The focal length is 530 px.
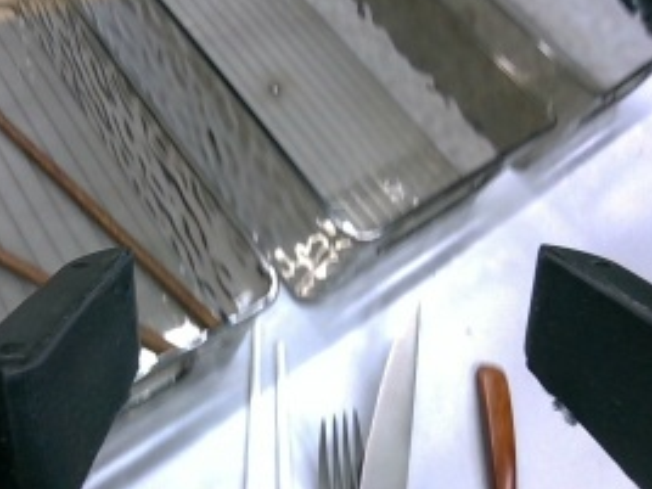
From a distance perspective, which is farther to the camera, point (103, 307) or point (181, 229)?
point (181, 229)

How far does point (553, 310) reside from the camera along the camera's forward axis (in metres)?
0.092

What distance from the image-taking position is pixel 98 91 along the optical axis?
0.246 m

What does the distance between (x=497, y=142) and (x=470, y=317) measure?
4.10 inches

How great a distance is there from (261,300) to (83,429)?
11.0 cm

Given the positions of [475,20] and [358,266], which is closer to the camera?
[358,266]

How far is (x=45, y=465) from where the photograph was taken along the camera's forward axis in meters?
0.064

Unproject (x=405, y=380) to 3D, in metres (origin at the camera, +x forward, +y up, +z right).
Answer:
(0.251, -0.064, 0.037)

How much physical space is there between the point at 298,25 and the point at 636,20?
0.254 meters

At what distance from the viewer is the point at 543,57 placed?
12.33 inches

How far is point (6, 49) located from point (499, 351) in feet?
1.068

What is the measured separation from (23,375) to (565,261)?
0.082 metres

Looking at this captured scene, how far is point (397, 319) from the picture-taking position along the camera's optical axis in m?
0.287

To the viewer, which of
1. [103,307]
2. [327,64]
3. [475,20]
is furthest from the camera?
[327,64]

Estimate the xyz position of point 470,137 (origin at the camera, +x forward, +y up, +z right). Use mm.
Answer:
(330, 66, 88)

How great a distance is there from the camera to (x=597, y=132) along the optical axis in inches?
16.47

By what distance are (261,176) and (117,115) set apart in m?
0.073

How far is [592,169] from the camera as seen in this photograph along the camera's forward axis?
15.57 inches

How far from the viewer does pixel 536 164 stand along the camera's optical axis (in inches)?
14.93

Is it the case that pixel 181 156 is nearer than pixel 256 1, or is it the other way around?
pixel 181 156

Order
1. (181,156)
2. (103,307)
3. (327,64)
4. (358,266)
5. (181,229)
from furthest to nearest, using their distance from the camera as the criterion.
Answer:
(327,64) → (358,266) → (181,229) → (181,156) → (103,307)

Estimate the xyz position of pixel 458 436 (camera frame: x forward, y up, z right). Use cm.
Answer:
(26.7, -9.5, 6.5)

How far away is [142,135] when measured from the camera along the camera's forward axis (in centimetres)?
22.6
